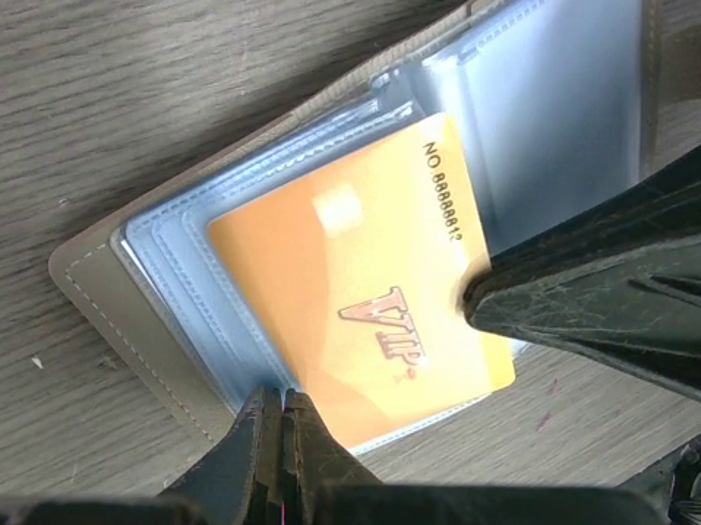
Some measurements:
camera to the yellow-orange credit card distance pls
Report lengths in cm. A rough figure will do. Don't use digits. Thirteen centimetres.
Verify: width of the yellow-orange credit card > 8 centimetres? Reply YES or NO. NO.
